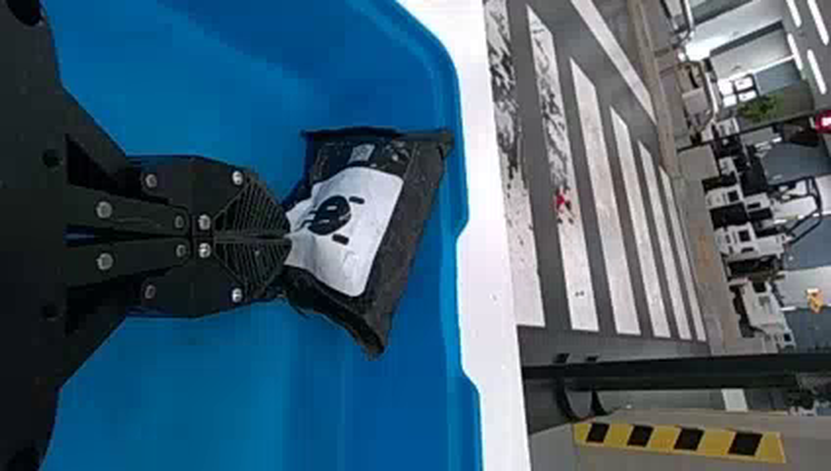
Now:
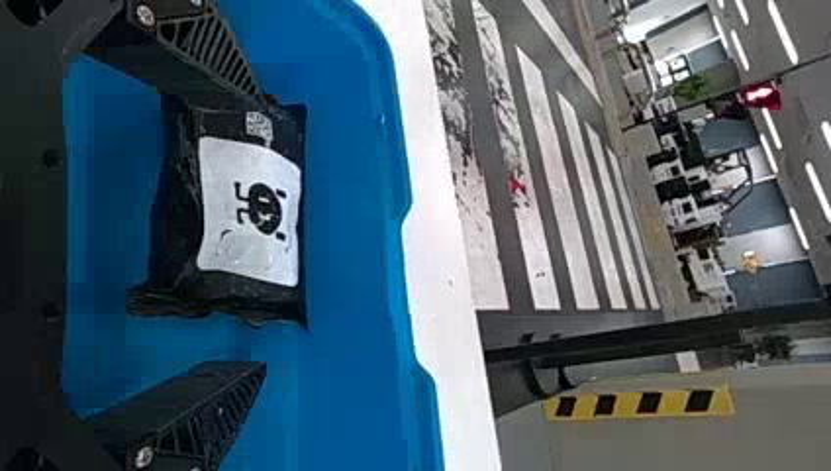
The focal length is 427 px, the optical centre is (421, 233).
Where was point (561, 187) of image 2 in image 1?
[608, 205]
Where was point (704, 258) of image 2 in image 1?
[760, 291]
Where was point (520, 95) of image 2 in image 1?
[571, 110]
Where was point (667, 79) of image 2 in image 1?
[730, 99]
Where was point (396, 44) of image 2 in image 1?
[460, 61]
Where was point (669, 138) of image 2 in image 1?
[728, 161]
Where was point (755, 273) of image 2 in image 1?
[818, 312]
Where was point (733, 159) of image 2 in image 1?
[801, 188]
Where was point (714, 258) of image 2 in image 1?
[771, 291]
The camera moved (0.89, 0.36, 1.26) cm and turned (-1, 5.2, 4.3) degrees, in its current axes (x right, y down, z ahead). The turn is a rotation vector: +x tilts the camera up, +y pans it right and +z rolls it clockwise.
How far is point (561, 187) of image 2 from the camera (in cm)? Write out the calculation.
In image 1: (608, 205)
Lens distortion: small
With the camera's turn undone = (608, 205) rotated by (1, -5.2, -4.3) degrees = (561, 187)
Shift in x = 561 - 561 = 0 px, too small to triangulate
Depth by eye ≈ 350.3 cm
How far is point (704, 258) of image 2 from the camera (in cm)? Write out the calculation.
In image 1: (760, 291)
Lens distortion: small
With the camera's turn undone = (760, 291) rotated by (1, -5.2, -4.3) degrees = (703, 257)
Shift in x = 703 - 704 = -1 px, too small to triangulate
Depth by eye ≈ 685.1 cm
